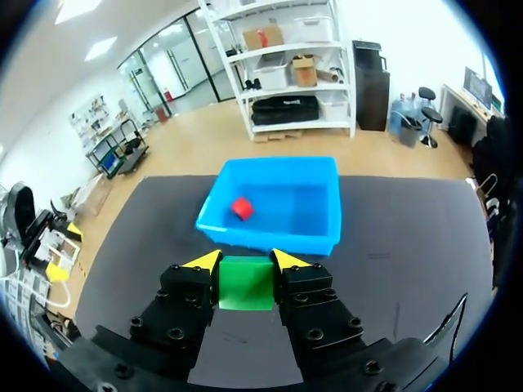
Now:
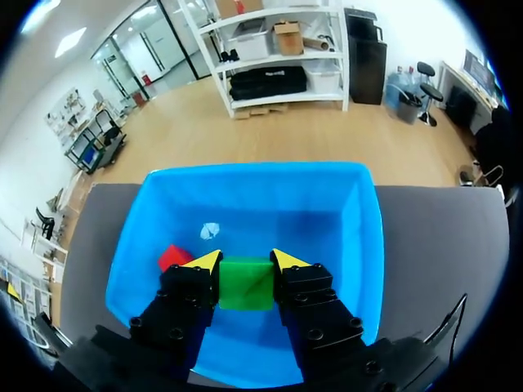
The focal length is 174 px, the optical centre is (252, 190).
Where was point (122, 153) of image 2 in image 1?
[144, 163]
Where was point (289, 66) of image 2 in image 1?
[304, 95]
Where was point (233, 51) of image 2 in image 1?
[256, 80]
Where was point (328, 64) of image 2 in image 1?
[338, 95]
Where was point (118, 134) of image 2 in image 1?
[139, 145]
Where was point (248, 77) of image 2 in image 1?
[267, 105]
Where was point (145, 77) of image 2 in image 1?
[166, 93]
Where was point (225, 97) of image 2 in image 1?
[246, 121]
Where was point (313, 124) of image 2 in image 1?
[323, 149]
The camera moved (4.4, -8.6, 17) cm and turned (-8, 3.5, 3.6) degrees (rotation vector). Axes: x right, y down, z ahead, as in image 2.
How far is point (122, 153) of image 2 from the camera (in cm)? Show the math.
Match in image 1: (144, 163)
Lens distortion: too large to triangulate
Estimated depth ≈ 200.2 cm
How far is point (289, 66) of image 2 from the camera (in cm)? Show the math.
Match in image 1: (304, 95)
Lens distortion: too large to triangulate
Estimated depth ≈ 134.1 cm
